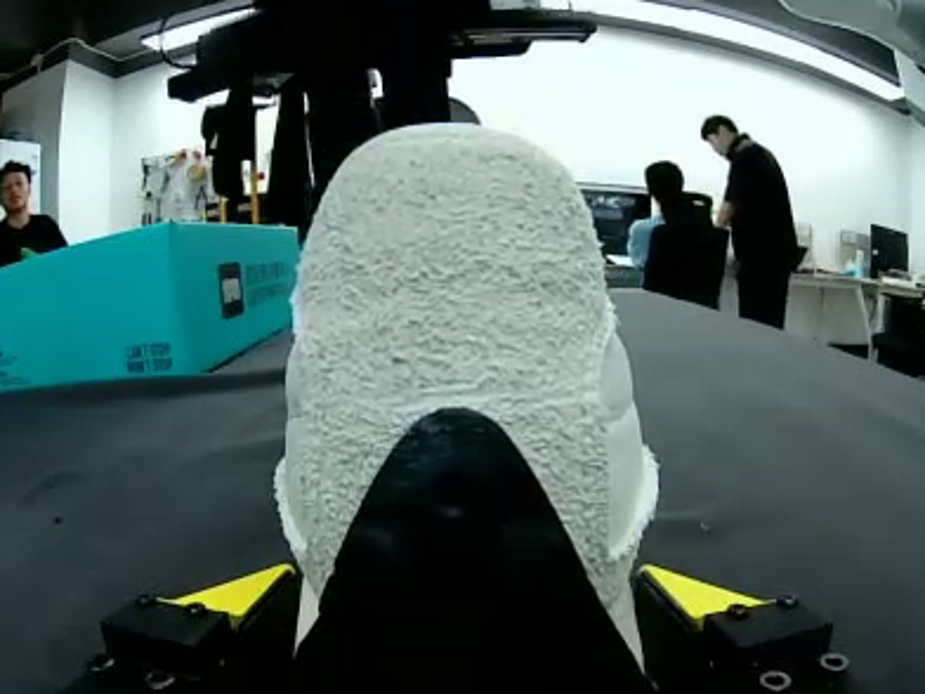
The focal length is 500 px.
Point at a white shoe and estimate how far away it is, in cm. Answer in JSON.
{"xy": [451, 286], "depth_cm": 8.1}
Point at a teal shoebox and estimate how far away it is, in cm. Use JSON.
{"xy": [168, 298], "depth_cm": 35.8}
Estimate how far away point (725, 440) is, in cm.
24.1
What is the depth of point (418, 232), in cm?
8.1
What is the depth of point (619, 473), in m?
0.09
